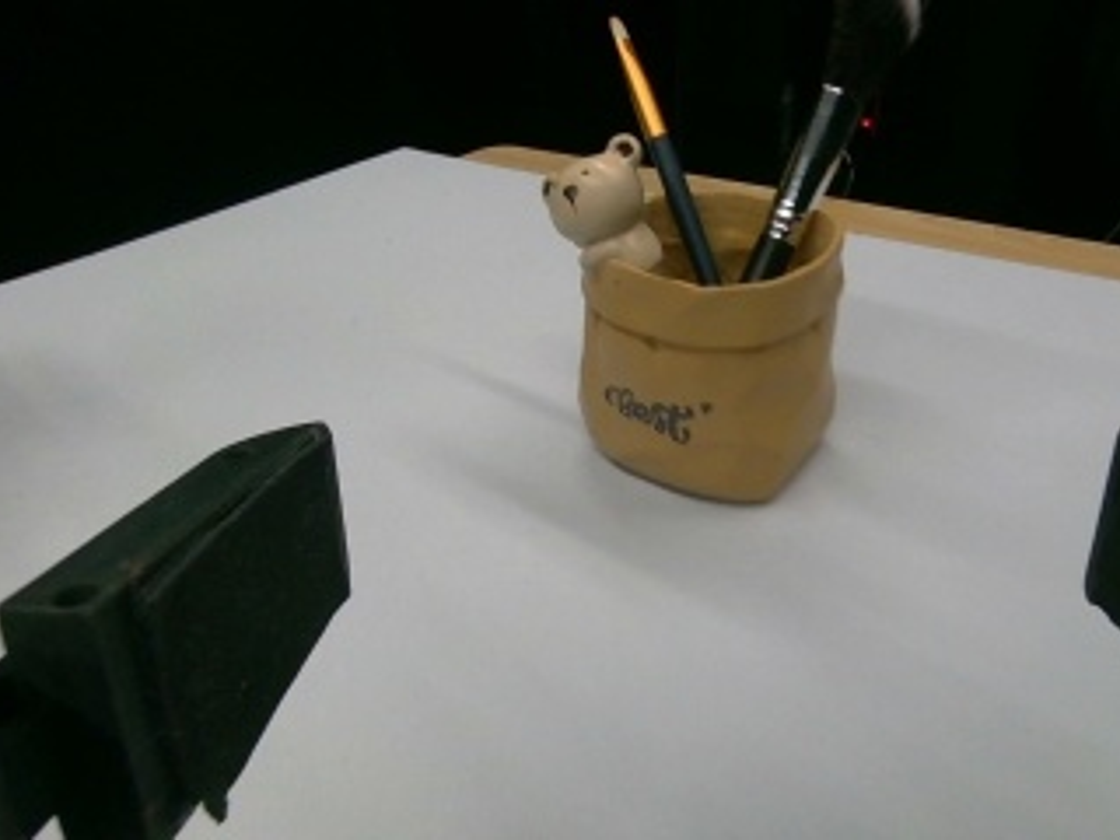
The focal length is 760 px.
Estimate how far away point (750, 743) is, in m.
0.174
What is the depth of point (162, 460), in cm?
28.7
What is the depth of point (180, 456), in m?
0.288
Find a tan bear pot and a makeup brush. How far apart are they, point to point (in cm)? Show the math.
Tan bear pot: at (705, 358), depth ≈ 21.0 cm
Makeup brush: at (862, 47), depth ≈ 21.5 cm
Difference in the image plane ≈ 10.0 cm
Depth difference = 21.5 − 21.0 = 0.5 cm
Total distance = √(difference in the image plane² + depth difference²) = √(10.0² + 0.5²) = 10.0 cm
